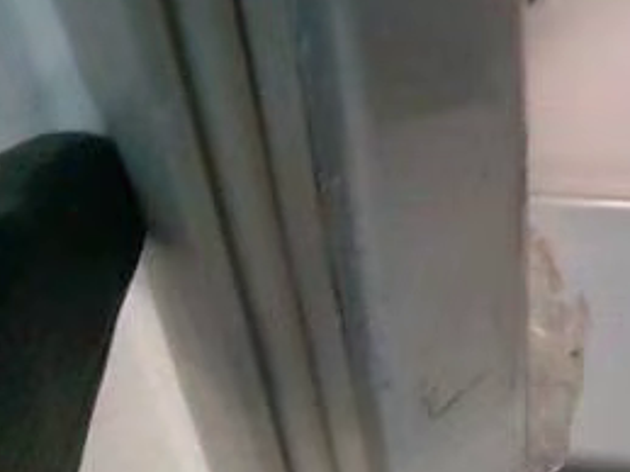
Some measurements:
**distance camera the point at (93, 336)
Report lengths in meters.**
0.091 meters

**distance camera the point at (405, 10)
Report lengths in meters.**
0.077 meters

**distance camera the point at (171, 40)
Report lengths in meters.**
0.078 meters

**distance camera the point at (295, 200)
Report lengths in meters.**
0.089 meters

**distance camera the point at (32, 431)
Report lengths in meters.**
0.079 meters

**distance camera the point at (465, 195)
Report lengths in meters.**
0.095 meters

